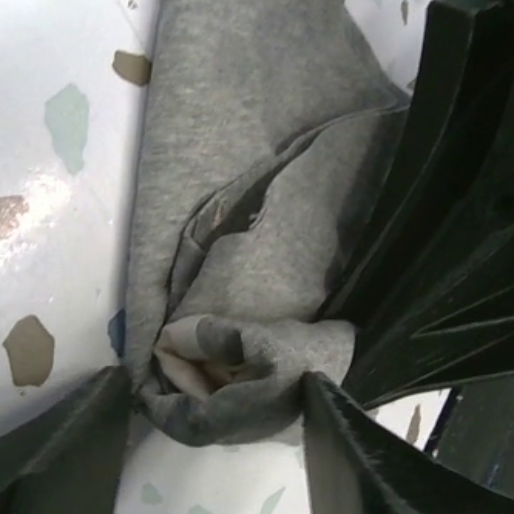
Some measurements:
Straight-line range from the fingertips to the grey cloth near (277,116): 0.086 meters.
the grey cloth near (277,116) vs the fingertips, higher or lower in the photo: Higher.
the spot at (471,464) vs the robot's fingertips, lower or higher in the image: Lower.
